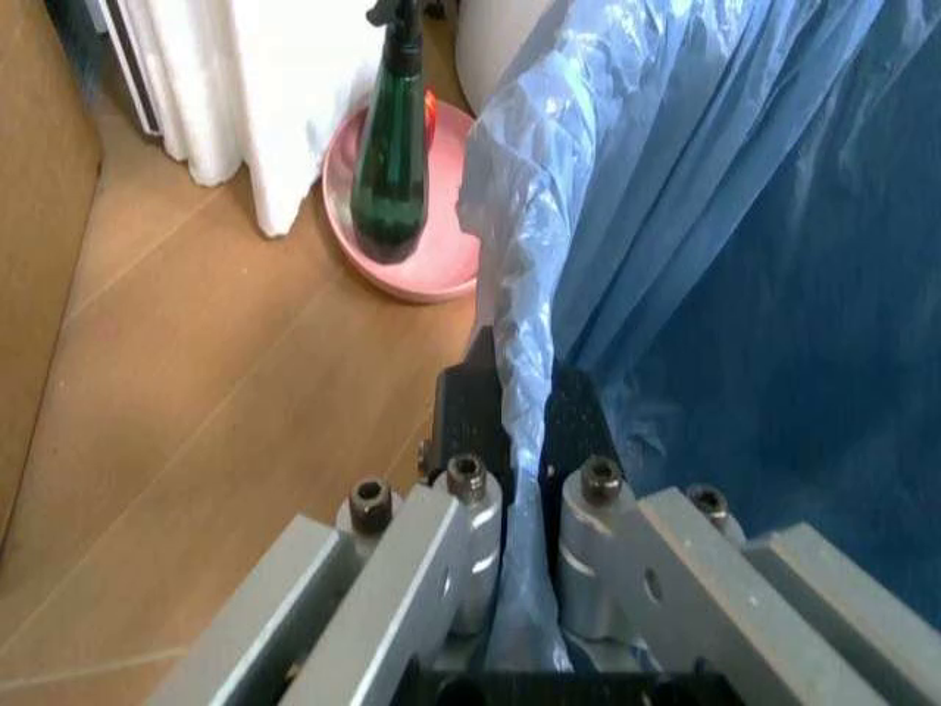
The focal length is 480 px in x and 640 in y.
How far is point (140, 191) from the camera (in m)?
0.47
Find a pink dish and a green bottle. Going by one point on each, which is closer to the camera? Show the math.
Pink dish: pixel (438, 272), depth ≈ 51.2 cm
Green bottle: pixel (390, 184), depth ≈ 44.1 cm
Compare the depths: 44.1 < 51.2
Answer: green bottle
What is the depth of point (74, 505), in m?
0.37
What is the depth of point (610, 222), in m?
0.18
